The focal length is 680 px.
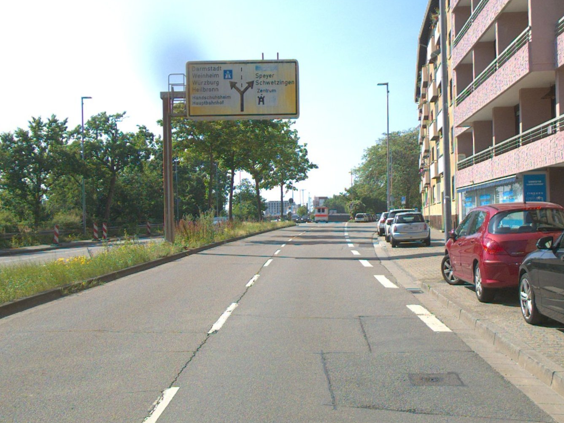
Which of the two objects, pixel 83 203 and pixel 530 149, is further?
pixel 83 203

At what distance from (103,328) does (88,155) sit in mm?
51251

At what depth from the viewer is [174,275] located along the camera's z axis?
1767 cm

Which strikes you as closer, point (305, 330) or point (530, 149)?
point (305, 330)

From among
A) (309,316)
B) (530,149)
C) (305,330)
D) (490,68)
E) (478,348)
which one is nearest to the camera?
(478,348)

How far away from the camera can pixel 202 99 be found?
27.3 m

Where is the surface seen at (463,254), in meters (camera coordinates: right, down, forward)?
(3.25, 0.74, 12.09)

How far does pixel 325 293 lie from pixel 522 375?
7.07 meters

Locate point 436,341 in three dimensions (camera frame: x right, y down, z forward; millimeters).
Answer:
(1872, 1505, 8186)

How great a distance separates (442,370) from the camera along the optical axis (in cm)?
683

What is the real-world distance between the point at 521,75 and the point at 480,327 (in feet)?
50.3

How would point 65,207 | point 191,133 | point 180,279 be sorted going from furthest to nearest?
point 65,207
point 191,133
point 180,279

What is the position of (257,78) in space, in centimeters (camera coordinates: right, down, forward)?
(-99, -507, 2720)

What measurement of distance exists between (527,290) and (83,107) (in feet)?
156

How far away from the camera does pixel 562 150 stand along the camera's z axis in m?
20.7

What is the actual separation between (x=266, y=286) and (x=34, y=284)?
190 inches

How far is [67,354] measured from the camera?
761 cm

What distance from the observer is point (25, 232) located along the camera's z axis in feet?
141

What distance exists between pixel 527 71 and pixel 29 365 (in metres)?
18.6

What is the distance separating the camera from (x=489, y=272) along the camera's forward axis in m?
10.3

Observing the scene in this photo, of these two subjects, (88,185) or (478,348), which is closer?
(478,348)

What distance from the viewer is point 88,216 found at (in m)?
54.5

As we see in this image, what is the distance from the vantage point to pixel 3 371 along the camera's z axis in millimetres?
6910
